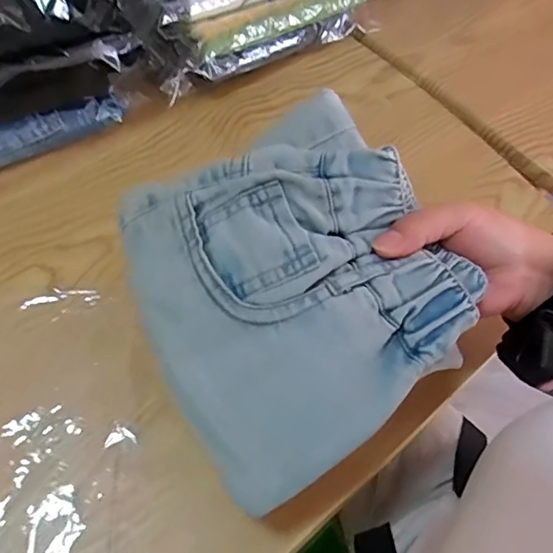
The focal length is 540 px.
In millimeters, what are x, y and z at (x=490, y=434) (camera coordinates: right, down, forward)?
(252, 186, 612)

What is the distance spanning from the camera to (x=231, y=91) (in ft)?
1.801

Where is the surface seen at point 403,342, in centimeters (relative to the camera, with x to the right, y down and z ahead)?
(6.6, 3.4, 27.1)

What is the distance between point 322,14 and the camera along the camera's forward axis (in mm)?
566

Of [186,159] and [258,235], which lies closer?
[258,235]

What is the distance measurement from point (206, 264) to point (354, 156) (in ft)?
0.324

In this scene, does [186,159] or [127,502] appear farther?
[186,159]

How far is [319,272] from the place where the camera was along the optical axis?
0.284 m

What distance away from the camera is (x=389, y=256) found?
0.290 meters

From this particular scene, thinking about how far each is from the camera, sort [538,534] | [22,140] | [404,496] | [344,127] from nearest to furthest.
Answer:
[538,534], [344,127], [22,140], [404,496]

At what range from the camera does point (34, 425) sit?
360 millimetres

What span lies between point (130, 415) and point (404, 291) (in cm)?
20.8

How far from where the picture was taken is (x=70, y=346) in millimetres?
385

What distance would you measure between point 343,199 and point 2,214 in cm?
30.7

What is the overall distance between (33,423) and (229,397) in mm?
163

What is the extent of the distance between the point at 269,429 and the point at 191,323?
0.069 m

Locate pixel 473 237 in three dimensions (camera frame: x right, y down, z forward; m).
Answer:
(0.111, -0.022, 0.295)

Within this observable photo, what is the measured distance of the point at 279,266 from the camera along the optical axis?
11.19 inches

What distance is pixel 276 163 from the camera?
0.978 feet

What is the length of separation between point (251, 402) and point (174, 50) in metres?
0.357

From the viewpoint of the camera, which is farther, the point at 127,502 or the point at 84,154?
the point at 84,154

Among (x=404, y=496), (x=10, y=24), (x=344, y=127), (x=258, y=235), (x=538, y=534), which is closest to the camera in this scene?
(x=538, y=534)

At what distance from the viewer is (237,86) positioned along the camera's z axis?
55.2cm
